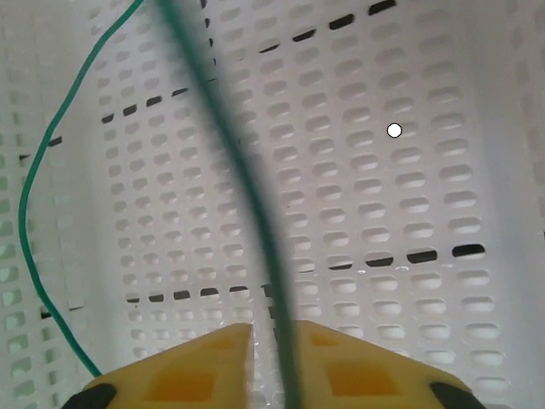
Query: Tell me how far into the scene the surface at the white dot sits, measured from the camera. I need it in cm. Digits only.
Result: 15
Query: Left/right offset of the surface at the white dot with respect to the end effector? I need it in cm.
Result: 5 right
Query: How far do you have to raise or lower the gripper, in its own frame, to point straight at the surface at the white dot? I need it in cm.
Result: 3 up
